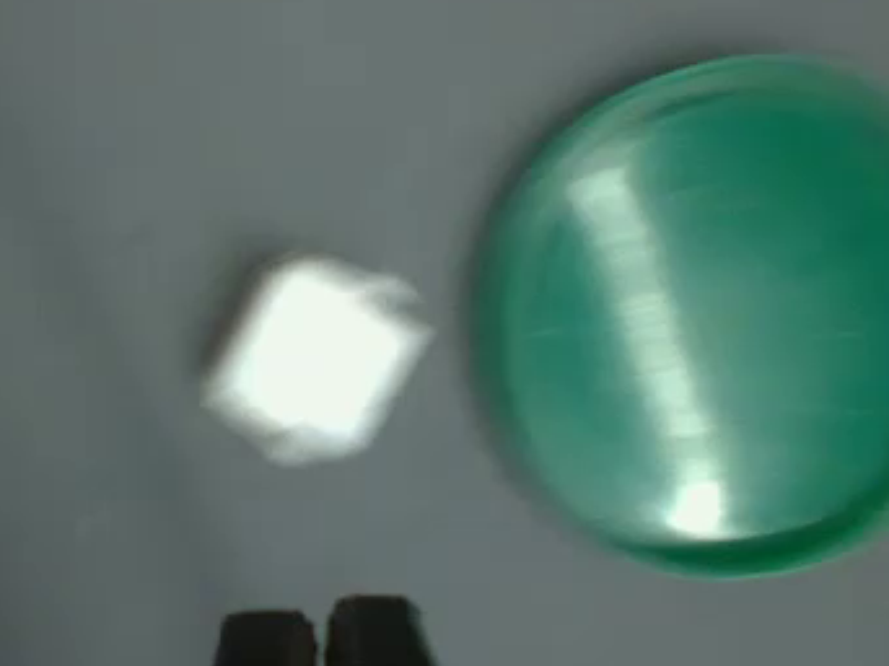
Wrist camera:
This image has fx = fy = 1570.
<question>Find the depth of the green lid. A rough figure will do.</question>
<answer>The estimated depth of the green lid from the camera is 26 centimetres.</answer>
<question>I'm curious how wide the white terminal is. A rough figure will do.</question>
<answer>The width of the white terminal is 3 centimetres.</answer>
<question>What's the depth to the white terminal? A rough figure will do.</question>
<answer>The scene depth at the white terminal is 24 centimetres.</answer>
